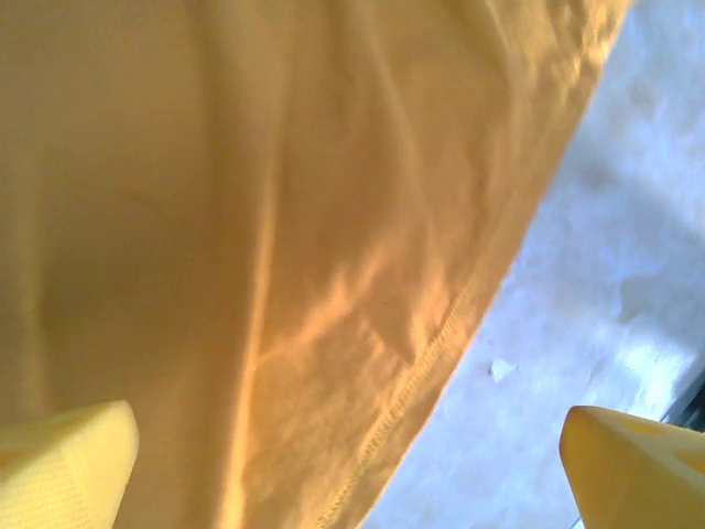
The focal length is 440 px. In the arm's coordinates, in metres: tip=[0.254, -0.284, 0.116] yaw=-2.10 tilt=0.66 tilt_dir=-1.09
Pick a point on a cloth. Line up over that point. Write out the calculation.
Cloth: pixel (268, 203)
Going straight down, the gripper lands at: (260, 367)
Gap right in the picture: about 0.001 m
Gap up in the picture: about 0.070 m
Picture right, in the arm's axes = (cos(yaw), sin(yaw)) = (cos(-2.10), sin(-2.10)) = (-0.505, -0.863)
Picture up, in the arm's axes = (-sin(yaw), cos(yaw)) = (0.863, -0.505)
Move = gap right * picture right + gap up * picture up = 0.001 * (-0.505, -0.863) + 0.070 * (0.863, -0.505) = (0.060, -0.036) m
Target = tip + move = (0.254, -0.284) + (0.060, -0.036) = (0.314, -0.320) m
Distance to move = sqrt(0.060^2 + (-0.036)^2) = 0.070 m
Lined up to begin with (within 0.02 m)? 0.070 >= 0.02, so no
